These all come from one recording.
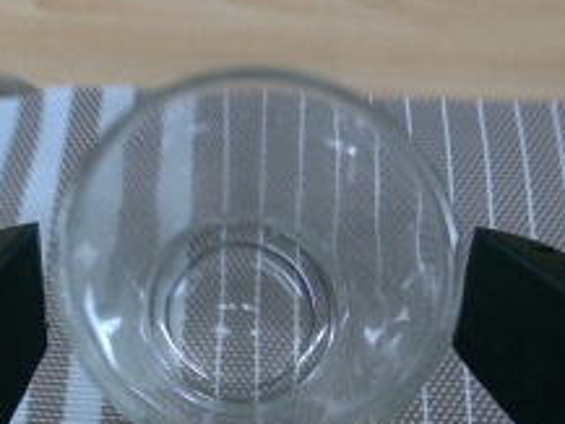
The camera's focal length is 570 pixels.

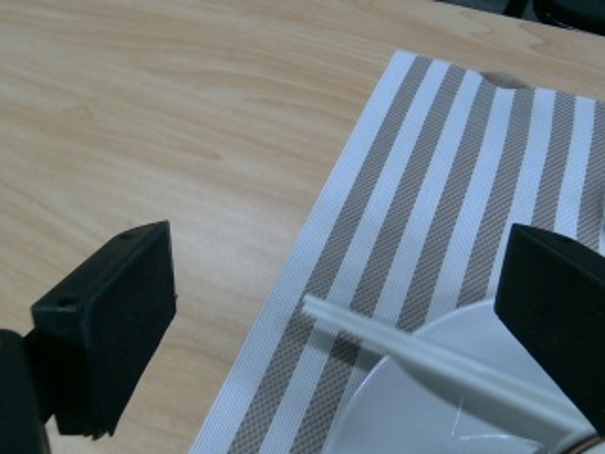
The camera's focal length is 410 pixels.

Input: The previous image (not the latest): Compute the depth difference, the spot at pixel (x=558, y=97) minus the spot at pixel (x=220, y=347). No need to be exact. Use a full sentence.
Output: The spot at pixel (x=558, y=97) sits deeper in the scene than the spot at pixel (x=220, y=347), by 61 mm.
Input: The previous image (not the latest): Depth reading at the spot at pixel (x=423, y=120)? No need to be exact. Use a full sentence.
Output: Judging by eye, the spot at pixel (x=423, y=120) is 212 mm from the camera.
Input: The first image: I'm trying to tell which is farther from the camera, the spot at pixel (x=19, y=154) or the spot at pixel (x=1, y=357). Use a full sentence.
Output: Of the spot at pixel (x=19, y=154) and the spot at pixel (x=1, y=357), the more distant from the viewpoint is the spot at pixel (x=19, y=154).
